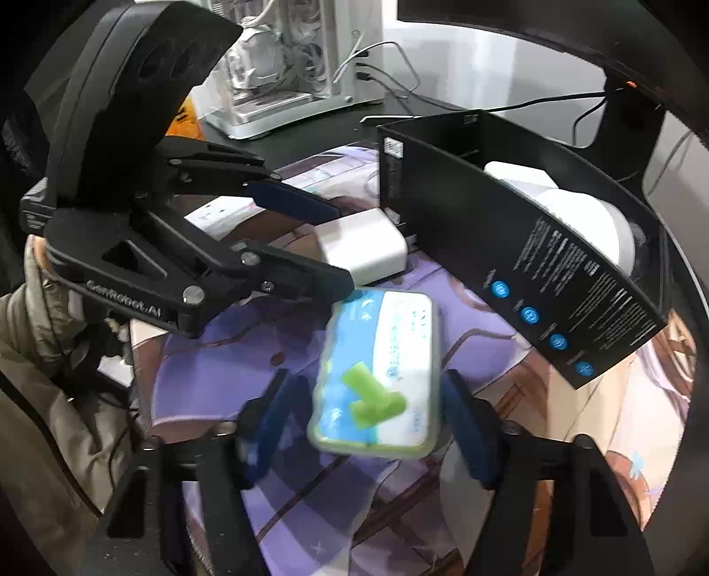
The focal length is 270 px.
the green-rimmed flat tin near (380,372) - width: 5.2 centimetres
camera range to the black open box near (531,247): 10.0 centimetres
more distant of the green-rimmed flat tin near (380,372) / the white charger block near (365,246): the white charger block
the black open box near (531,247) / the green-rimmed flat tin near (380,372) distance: 8.5 centimetres
